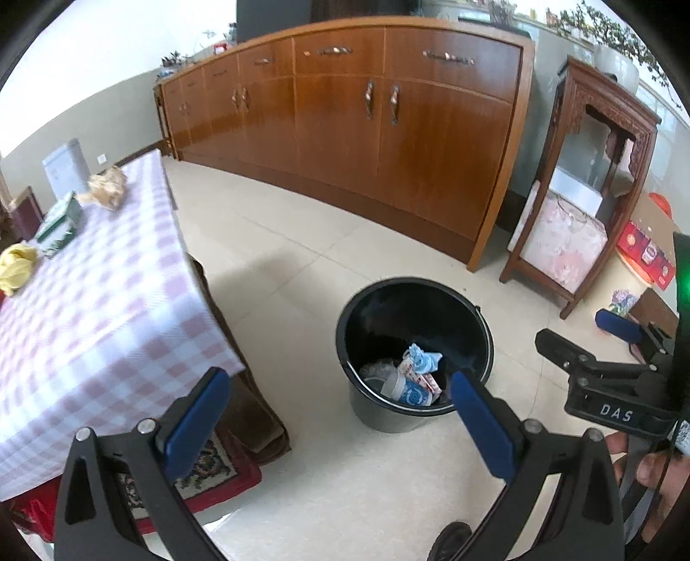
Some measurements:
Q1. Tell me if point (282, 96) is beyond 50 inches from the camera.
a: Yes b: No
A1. b

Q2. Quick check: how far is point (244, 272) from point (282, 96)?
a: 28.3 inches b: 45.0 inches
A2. a

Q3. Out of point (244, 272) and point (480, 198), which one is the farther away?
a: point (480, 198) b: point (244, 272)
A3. b

